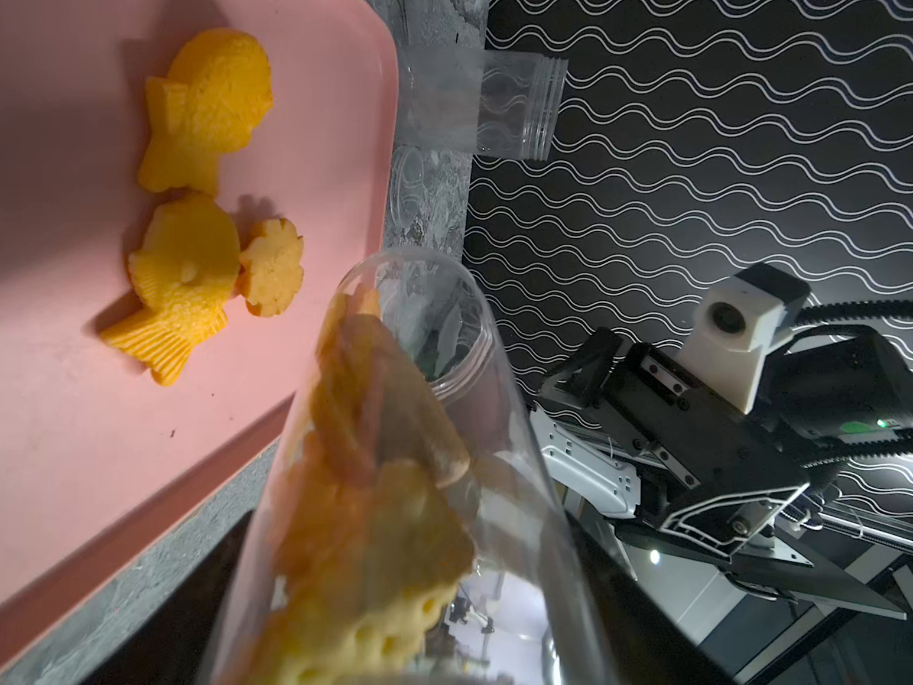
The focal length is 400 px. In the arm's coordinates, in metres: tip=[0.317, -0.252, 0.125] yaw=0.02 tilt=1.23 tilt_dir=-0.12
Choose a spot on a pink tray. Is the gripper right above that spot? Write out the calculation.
Pink tray: pixel (31, 461)
Spot straight below the gripper: (89, 415)
Error right in the picture ≈ -0.017 m
Error up in the picture ≈ -0.001 m
Picture right, in the arm's axes = (cos(yaw), sin(yaw)) = (cos(0.02), sin(0.02)) = (1.000, 0.020)
Picture up, in the arm's axes = (-sin(yaw), cos(yaw)) = (-0.020, 1.000)
Move = error right × picture right + error up × picture up = -0.017 × (1.000, 0.020) + (-0.001) × (-0.020, 1.000) = (-0.017, -0.001) m
New position = tip + move = (0.317, -0.252) + (-0.017, -0.001) = (0.300, -0.253) m
Distance to move = √((-0.017)² + (-0.001)²) = 0.017 m
Lined up (within 0.02 m)? 0.017 < 0.02, so yes
